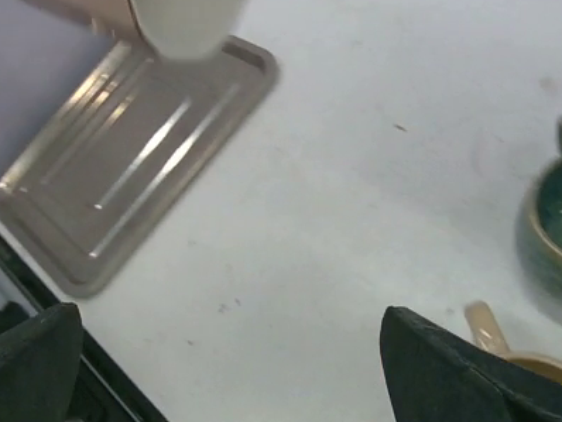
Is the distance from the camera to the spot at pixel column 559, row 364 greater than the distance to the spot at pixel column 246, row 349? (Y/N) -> N
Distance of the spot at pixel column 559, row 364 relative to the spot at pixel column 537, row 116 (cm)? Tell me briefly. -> Close to 23.5 centimeters.
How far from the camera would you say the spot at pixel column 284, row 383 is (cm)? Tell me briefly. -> About 45.8 centimeters.
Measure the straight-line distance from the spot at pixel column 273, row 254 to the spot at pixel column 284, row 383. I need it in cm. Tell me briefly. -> Around 12.0 centimeters.
